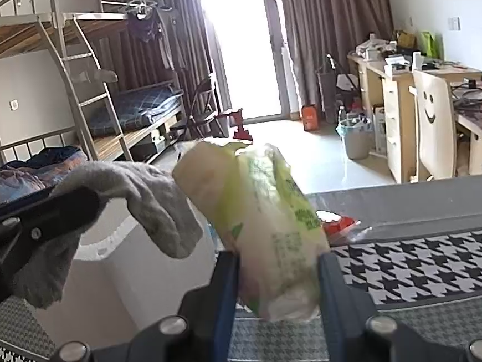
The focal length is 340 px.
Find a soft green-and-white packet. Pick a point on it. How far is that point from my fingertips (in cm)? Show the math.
Where the fingertips would meet: pixel (279, 267), depth ≈ 12.9 cm
Soft green-and-white packet: pixel (243, 188), depth ≈ 12.4 cm
Ahead = object depth − fingertip depth = 12.4 − 12.9 = -0.5 cm
Right of the fingertips ≈ -1.3 cm
Down from the fingertips ≈ -3.1 cm
Distance = √(ahead² + right² + down²) = √((-0.5)² + (-1.3)² + (-3.1)²) = 3.4 cm
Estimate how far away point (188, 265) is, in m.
0.34
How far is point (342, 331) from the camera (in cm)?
7.7
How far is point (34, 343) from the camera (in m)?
0.32
